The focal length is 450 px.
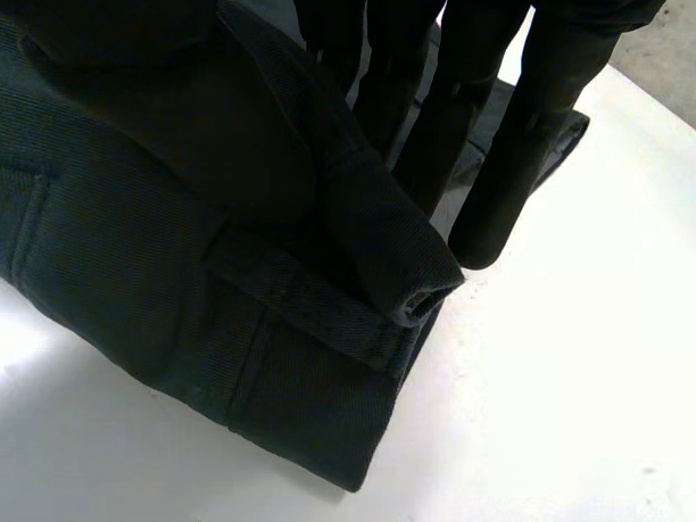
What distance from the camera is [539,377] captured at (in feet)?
0.620

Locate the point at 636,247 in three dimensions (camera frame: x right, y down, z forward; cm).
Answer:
(19.1, -0.9, 29.8)

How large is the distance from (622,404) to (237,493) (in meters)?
0.173

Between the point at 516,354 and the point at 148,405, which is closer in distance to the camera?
the point at 148,405

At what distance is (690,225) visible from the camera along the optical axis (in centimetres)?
36.0

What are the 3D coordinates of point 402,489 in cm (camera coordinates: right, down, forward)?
(1.6, 6.9, 13.6)

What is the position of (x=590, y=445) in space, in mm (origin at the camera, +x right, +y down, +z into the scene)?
(96, 73, 179)

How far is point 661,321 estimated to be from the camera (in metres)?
0.256

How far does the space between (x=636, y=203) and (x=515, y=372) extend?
0.774 feet

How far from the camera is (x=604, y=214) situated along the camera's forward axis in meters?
0.308

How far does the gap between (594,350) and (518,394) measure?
0.205 feet

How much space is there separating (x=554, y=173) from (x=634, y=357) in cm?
14.1

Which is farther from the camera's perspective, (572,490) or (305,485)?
(572,490)

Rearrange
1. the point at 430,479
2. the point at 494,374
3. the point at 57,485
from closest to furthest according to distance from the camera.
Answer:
1. the point at 57,485
2. the point at 430,479
3. the point at 494,374

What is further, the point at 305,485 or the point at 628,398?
the point at 628,398

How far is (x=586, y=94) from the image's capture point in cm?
46.1

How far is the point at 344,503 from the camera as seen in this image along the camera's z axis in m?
0.127

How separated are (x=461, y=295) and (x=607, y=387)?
0.260 feet

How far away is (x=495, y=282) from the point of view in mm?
215

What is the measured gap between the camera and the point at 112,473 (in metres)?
0.109

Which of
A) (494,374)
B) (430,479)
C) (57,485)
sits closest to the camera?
(57,485)

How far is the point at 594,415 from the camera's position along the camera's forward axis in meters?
0.189
